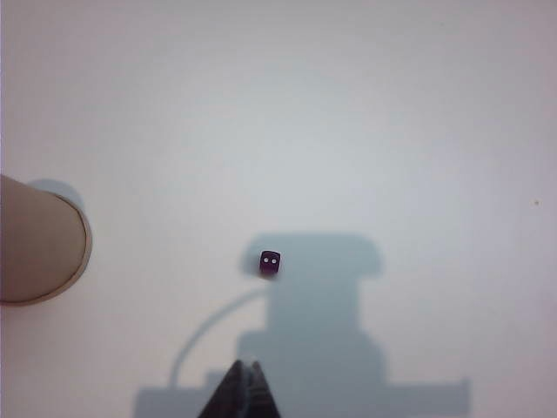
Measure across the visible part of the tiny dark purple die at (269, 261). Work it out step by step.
True size: about 1.5 cm
Opposite edges: (269, 251), (269, 273)
Apparent size = 273 - 251 = 22 px
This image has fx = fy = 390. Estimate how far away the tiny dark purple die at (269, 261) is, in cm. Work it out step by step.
Distance = focal length * true size / apparent size = 390 * 1.5 / 22 = 26.6 cm
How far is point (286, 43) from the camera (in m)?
0.306
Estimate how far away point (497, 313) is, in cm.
25.2
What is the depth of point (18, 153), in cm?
27.3
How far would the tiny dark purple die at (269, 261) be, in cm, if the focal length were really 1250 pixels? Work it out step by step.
Distance = focal length * true size / apparent size = 1250 * 1.5 / 22 = 85.2 cm
